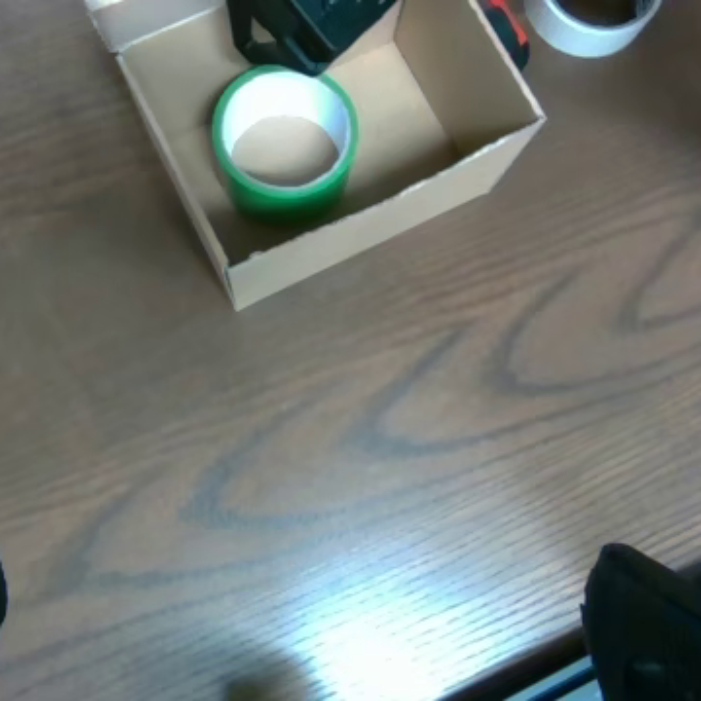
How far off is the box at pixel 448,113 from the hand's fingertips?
roughly 0.393 meters
